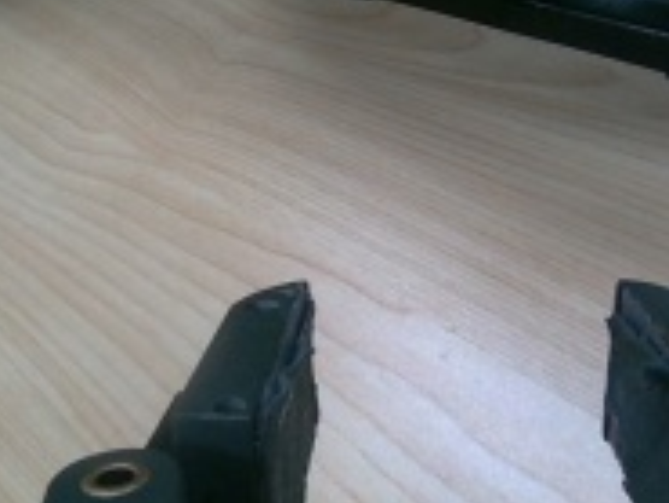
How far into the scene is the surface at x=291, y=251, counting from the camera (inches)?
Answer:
9.0
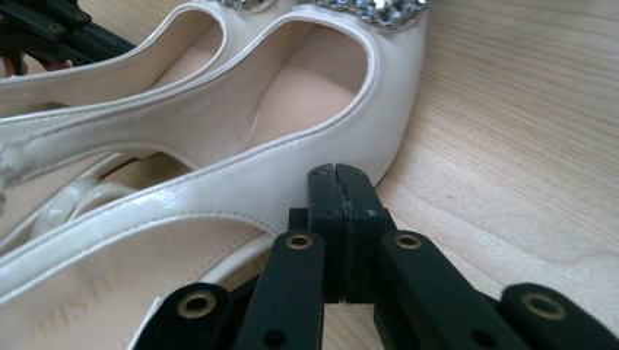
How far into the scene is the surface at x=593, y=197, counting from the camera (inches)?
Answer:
4.1
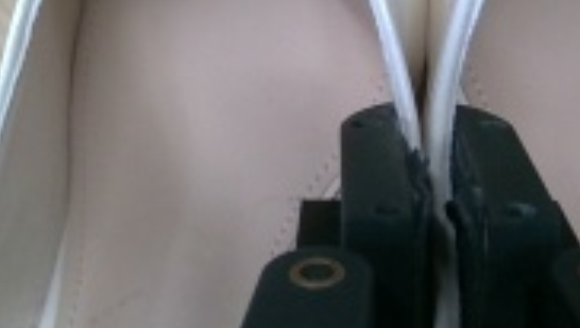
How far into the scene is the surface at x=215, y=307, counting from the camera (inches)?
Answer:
6.7
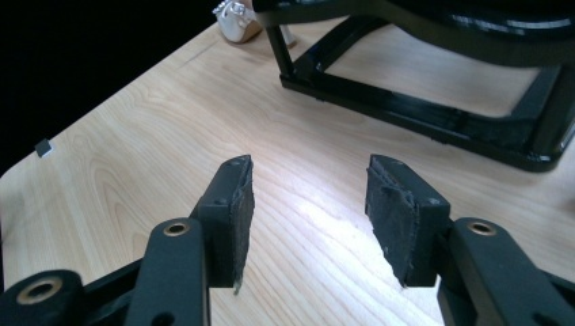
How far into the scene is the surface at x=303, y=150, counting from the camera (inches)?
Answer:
11.0
